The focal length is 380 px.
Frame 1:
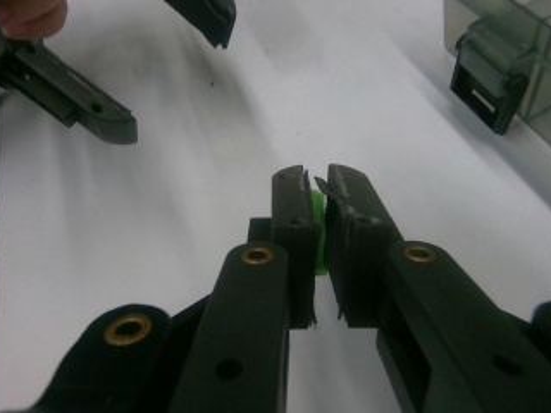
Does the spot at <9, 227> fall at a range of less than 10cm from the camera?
no

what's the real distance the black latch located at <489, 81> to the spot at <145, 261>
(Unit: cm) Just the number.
14.8

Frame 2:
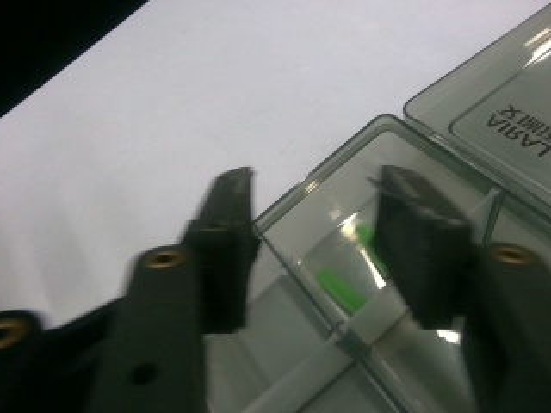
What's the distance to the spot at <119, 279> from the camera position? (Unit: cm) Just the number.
19.9

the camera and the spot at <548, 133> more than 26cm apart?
no

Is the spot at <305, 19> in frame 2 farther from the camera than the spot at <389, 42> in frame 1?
yes

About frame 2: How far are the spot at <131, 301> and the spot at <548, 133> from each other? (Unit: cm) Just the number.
16.8

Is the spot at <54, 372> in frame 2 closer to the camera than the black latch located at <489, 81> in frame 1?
yes

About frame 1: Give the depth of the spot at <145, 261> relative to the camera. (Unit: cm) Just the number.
16.7

